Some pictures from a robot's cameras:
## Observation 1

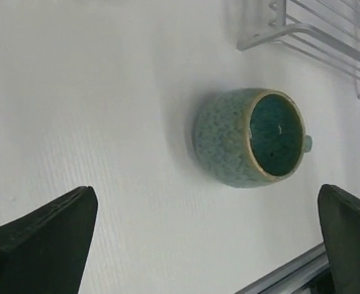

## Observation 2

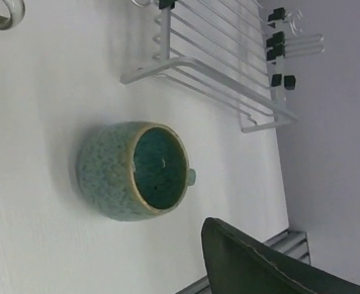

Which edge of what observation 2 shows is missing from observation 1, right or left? Right
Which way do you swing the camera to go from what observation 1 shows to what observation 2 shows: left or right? Right
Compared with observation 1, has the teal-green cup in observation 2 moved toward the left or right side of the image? Left
